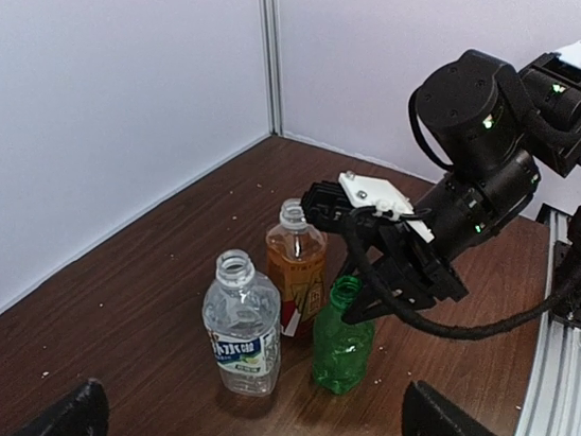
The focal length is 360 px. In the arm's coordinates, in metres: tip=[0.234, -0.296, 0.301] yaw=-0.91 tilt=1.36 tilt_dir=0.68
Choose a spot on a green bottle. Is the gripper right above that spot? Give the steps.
Green bottle: at (344, 345)
Where the gripper would land: below the image
Error right in the image ≈ 0.069 m
Error up in the image ≈ 0.141 m
Image right, in the arm's axes = (cos(yaw), sin(yaw)) = (cos(-0.91), sin(-0.91)) = (0.614, -0.790)
Image up, in the arm's axes = (-sin(yaw), cos(yaw)) = (0.790, 0.614)
Move = error right × image right + error up × image up = 0.069 × (0.614, -0.790) + 0.141 × (0.790, 0.614) = (0.154, 0.032) m
Goal = tip + move = (0.234, -0.296) + (0.154, 0.032) = (0.388, -0.264) m
Distance to move = √(0.154² + 0.032²) = 0.157 m
Lined up (within 0.02 m)? 0.157 ≥ 0.02, so no
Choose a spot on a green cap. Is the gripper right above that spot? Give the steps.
Green cap: at (346, 286)
Where the gripper would land: below the image
Error right in the image ≈ 0.071 m
Error up in the image ≈ 0.169 m
Image right, in the arm's axes = (cos(yaw), sin(yaw)) = (cos(-0.91), sin(-0.91)) = (0.614, -0.790)
Image up, in the arm's axes = (-sin(yaw), cos(yaw)) = (0.790, 0.614)
Move = error right × image right + error up × image up = 0.071 × (0.614, -0.790) + 0.169 × (0.790, 0.614) = (0.177, 0.048) m
Goal = tip + move = (0.234, -0.296) + (0.177, 0.048) = (0.411, -0.248) m
Distance to move = √(0.177² + 0.048²) = 0.183 m
Lined up (within 0.02 m)? 0.183 ≥ 0.02, so no
